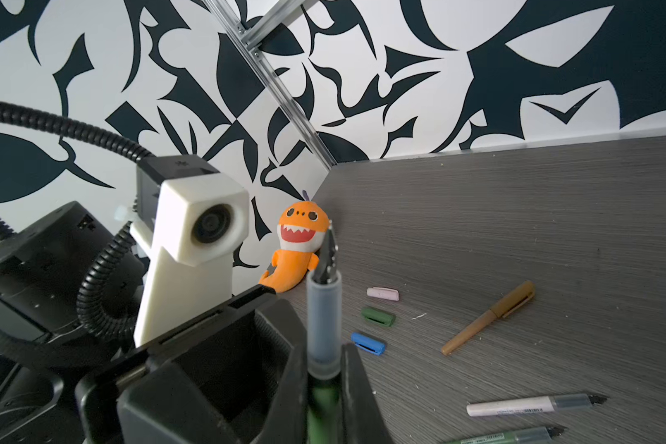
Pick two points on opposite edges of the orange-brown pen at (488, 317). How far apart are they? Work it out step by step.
True span ~ 13.7 cm
Edge pixels: (442, 351), (534, 285)
Apparent span = sqrt((534 - 442)**2 + (351 - 285)**2) = 113 px
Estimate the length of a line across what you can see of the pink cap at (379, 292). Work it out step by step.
True span ~ 5.6 cm
Edge pixels: (366, 290), (399, 295)
Apparent span = sqrt((399 - 366)**2 + (295 - 290)**2) = 33 px
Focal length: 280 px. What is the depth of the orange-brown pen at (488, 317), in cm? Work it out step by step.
Distance = focal length * true span / apparent span = 280 * 13.7 / 113 = 33.9 cm
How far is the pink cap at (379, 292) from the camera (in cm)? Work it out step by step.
Distance = focal length * true span / apparent span = 280 * 5.6 / 33 = 47.5 cm
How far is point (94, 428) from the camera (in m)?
0.113
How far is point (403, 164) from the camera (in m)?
0.676
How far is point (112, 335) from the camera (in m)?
0.156
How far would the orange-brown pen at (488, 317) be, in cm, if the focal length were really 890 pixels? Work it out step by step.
Distance = focal length * true span / apparent span = 890 * 13.7 / 113 = 107.9 cm
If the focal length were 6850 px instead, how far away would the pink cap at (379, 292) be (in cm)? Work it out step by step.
Distance = focal length * true span / apparent span = 6850 * 5.6 / 33 = 1162.4 cm
